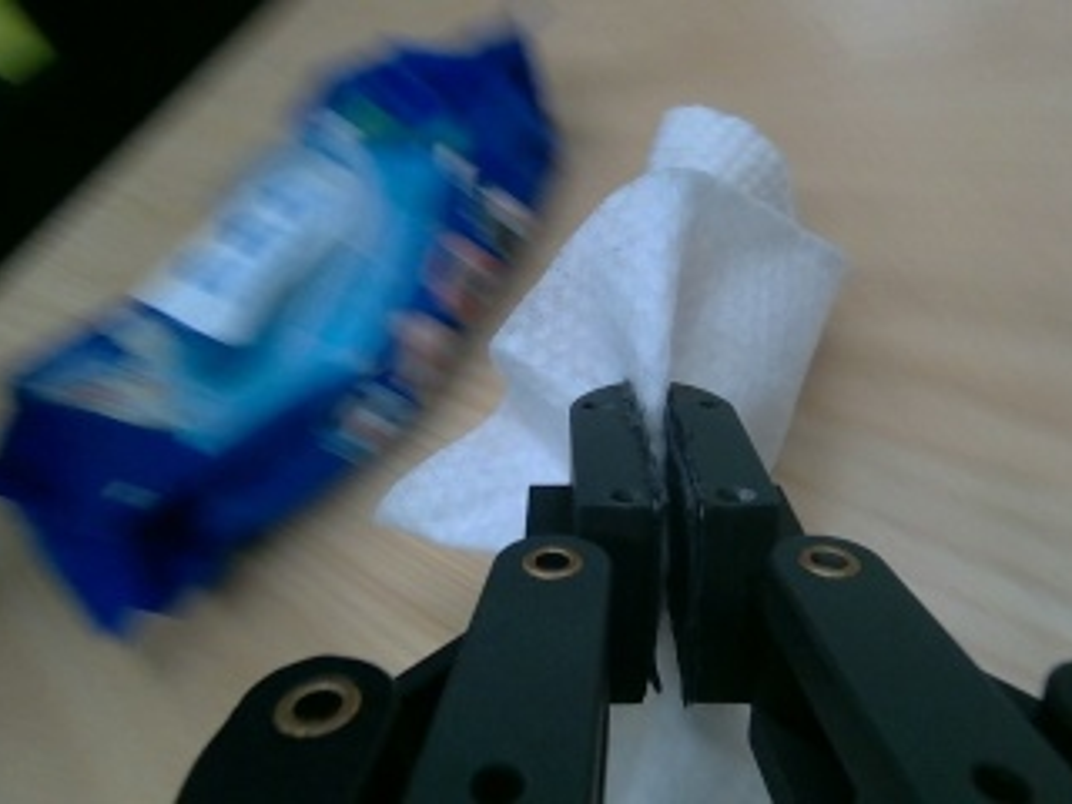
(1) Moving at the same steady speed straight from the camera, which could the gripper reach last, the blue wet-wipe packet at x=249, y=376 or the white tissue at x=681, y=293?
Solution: The blue wet-wipe packet.
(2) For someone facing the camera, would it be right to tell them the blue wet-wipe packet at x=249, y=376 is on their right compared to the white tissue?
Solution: Yes.
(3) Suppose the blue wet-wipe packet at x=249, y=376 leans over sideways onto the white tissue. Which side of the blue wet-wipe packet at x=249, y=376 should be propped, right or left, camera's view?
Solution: Right.
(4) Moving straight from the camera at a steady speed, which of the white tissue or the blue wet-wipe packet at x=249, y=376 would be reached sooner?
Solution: The white tissue.
